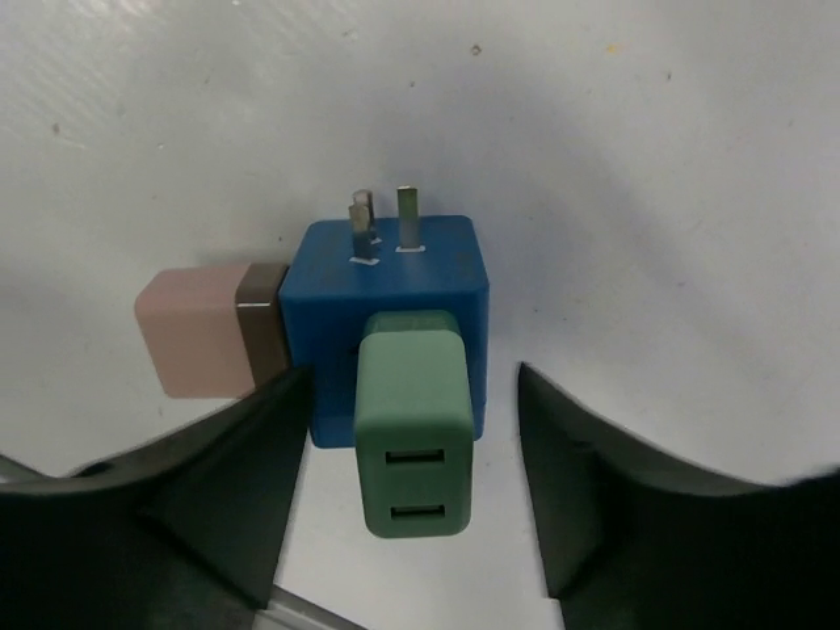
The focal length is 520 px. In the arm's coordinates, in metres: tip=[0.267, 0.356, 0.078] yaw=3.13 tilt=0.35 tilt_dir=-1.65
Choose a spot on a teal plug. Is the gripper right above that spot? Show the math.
Teal plug: at (412, 427)
Going straight down, the gripper lands at: (412, 376)
Gap right in the image ≈ 0.001 m
Gap up in the image ≈ 0.017 m, ignoring height (the point only appears below the landing spot because of the viewpoint)
Image right, in the arm's axes = (cos(yaw), sin(yaw)) = (cos(3.13), sin(3.13)) = (-1.000, 0.012)
Image up, in the arm's axes = (-sin(yaw), cos(yaw)) = (-0.012, -1.000)
Move = gap right × image right + gap up × image up = 0.001 × (-1.000, 0.012) + 0.017 × (-0.012, -1.000) = (-0.001, -0.017) m
New position = tip + move = (0.267, 0.356) + (-0.001, -0.017) = (0.266, 0.339) m
Distance to move = √((-0.001)² + (-0.017)²) = 0.017 m
Lined up (within 0.02 m)? 0.017 < 0.02, so yes
